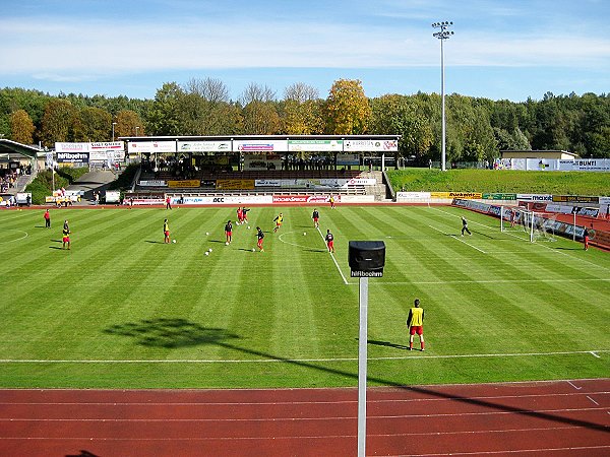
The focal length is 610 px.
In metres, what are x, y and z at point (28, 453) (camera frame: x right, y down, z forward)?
(-5.58, 4.55, 12.29)

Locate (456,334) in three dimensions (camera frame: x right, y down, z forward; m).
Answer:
(4.88, 3.41, 19.53)

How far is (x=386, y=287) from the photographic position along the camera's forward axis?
1013 inches

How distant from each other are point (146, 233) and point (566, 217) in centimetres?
3521

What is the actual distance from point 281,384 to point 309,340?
3.60m

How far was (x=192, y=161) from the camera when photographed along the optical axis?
78.8m

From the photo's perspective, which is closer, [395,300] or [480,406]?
[480,406]

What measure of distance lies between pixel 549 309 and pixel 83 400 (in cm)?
1631

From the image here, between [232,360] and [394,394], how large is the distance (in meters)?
5.02

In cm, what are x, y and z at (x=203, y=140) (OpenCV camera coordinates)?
(-1139, -990, 6850)

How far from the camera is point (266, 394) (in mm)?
15016

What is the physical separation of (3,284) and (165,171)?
174 feet

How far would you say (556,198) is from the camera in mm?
67062

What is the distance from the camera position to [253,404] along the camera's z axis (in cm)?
1441

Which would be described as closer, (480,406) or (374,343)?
(480,406)

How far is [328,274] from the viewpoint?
1117 inches

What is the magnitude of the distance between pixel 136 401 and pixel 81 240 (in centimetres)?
2681

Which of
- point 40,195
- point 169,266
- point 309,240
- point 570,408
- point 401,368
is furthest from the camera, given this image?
point 40,195

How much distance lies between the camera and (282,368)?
55.3 ft

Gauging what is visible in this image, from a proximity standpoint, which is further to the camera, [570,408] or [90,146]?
[90,146]

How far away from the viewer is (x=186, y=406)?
14359 millimetres

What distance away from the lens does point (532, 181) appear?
79.4 m

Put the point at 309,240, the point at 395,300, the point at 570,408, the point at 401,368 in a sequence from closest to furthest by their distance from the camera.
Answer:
1. the point at 570,408
2. the point at 401,368
3. the point at 395,300
4. the point at 309,240
